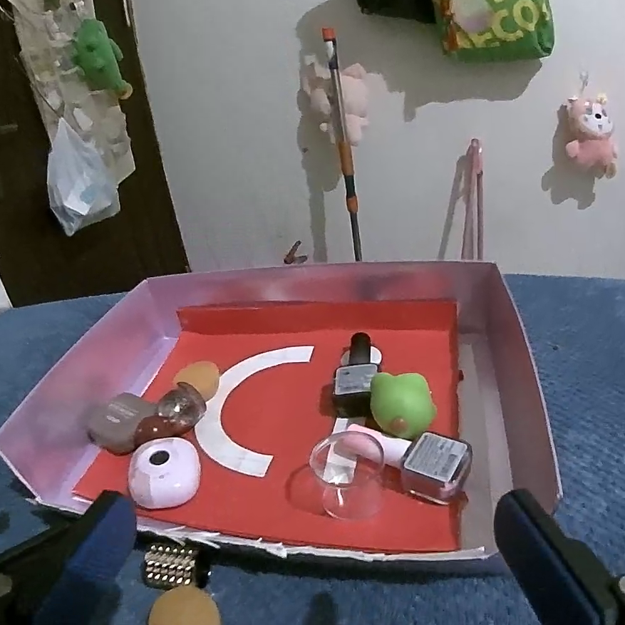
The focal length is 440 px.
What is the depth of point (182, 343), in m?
0.405
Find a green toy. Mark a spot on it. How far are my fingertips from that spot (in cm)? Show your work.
Where the fingertips would meet: at (317, 488), depth: about 12.9 cm
Green toy: at (405, 409), depth: about 25.0 cm
Ahead = object depth - fingertip depth = 25.0 - 12.9 = 12.1 cm
Right of the fingertips: about 5.2 cm
Down from the fingertips: about -1.3 cm
Distance = sqrt(ahead^2 + right^2 + down^2) = sqrt(12.1^2 + 5.2^2 + (-1.3)^2) = 13.2 cm
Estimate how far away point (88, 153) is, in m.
0.907
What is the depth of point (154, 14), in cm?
103.4
